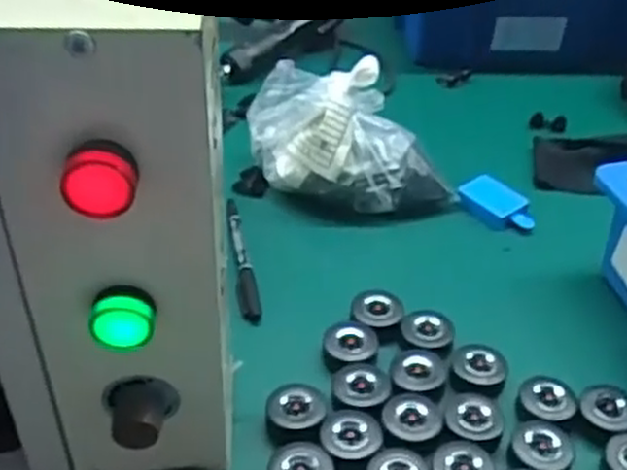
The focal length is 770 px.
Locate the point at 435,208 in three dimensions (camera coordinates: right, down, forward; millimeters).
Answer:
(103, -23, 644)

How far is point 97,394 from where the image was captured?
1.284 ft

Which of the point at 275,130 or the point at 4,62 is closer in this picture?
the point at 4,62

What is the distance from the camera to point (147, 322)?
0.35 meters

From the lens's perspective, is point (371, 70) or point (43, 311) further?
point (371, 70)

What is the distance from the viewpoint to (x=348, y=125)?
615mm

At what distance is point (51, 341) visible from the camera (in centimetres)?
36.7

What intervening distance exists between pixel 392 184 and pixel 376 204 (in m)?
0.02

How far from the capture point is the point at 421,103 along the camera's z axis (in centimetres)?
79.8

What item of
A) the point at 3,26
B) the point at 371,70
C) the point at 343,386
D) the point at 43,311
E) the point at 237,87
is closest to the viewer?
the point at 3,26

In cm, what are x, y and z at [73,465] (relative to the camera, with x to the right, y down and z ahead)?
(-13.2, 12.7, 42.8)

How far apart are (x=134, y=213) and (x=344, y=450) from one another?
0.690 ft

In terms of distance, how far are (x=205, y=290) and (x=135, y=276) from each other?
0.103 feet

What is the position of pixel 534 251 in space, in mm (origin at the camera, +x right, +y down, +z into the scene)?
(180, 14, 620)

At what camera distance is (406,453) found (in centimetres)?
44.7

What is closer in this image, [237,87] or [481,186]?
[481,186]

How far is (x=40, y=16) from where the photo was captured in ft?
0.91

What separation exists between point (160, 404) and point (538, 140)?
466 mm

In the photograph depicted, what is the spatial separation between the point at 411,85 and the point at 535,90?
0.14 m

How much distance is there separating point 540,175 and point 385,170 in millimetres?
165

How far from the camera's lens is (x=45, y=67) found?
0.914ft

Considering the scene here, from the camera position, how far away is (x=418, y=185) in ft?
2.06

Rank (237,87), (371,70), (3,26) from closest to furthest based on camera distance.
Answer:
(3,26)
(371,70)
(237,87)
